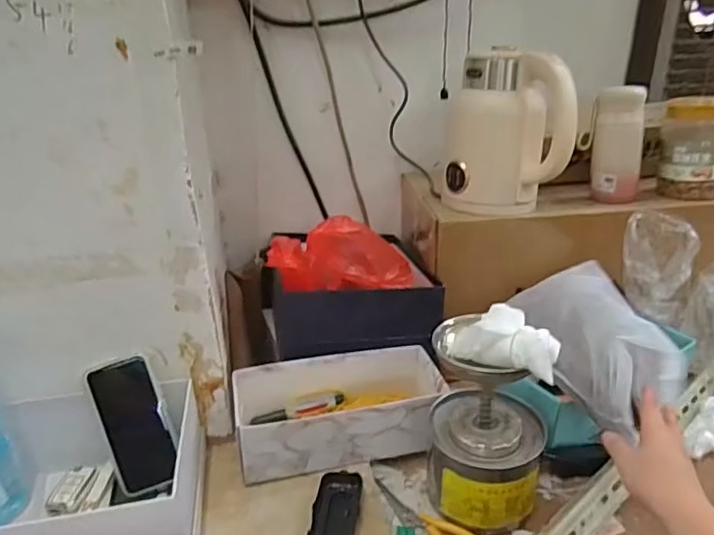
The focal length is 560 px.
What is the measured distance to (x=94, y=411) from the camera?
2.360 ft

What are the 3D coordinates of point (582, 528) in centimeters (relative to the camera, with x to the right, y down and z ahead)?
(23.9, 27.6, 58.7)

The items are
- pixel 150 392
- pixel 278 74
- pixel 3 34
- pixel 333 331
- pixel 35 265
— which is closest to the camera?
pixel 3 34

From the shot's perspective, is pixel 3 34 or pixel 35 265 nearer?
pixel 3 34

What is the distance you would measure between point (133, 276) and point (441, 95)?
590 mm

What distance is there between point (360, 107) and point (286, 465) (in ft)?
1.943

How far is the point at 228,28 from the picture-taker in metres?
0.869

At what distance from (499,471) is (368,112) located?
623mm

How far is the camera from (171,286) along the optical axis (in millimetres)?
676

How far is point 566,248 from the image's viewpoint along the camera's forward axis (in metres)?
0.962

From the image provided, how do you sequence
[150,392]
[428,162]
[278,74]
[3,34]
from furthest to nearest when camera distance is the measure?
[428,162] → [278,74] → [150,392] → [3,34]

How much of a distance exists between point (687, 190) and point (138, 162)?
0.809 m

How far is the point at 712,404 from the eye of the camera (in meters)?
0.786

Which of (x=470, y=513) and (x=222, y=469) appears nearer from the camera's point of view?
(x=470, y=513)

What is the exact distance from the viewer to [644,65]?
3.326 feet

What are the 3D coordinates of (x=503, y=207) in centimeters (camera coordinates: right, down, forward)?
(21.9, -9.0, 83.9)

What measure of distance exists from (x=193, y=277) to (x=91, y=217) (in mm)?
128

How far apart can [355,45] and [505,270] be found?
0.462 meters

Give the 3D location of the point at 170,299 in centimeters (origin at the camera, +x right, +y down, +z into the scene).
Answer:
(-22.5, 3.8, 68.6)

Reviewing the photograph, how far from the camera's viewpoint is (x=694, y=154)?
856 mm

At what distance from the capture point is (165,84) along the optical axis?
1.888ft

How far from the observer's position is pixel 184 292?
2.244ft

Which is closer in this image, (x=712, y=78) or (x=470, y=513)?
(x=470, y=513)
